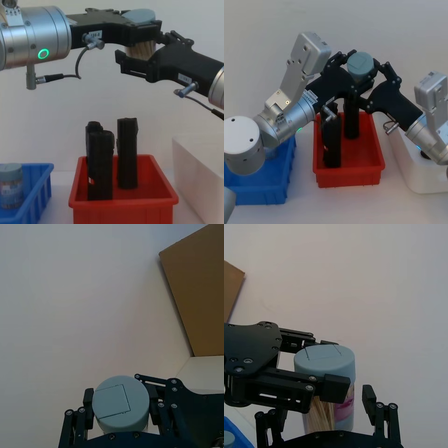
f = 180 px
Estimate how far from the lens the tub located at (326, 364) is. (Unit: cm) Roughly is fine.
14
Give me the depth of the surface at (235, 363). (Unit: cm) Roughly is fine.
11
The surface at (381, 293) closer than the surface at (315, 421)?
nope
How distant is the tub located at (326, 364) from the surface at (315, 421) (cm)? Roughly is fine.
5
